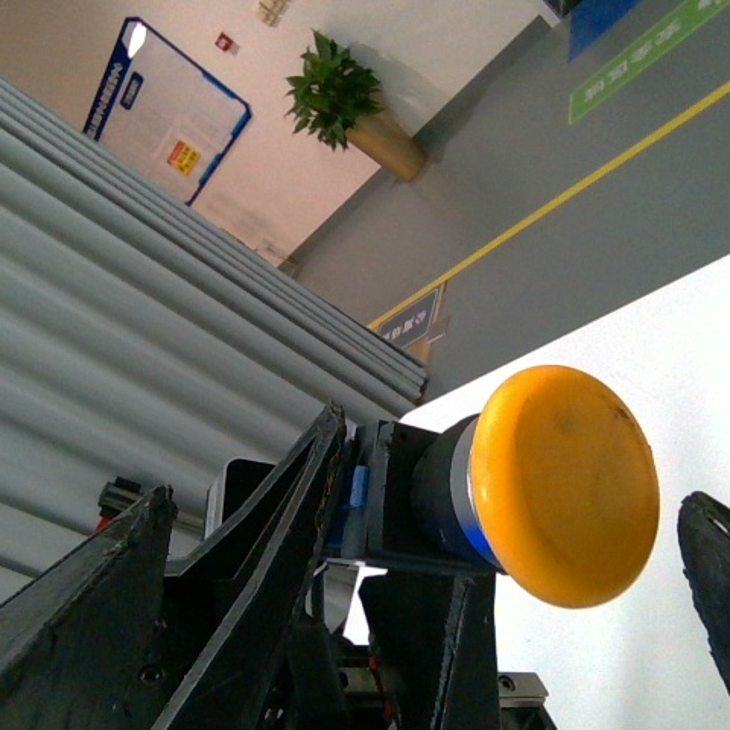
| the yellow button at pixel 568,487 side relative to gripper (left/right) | Right |
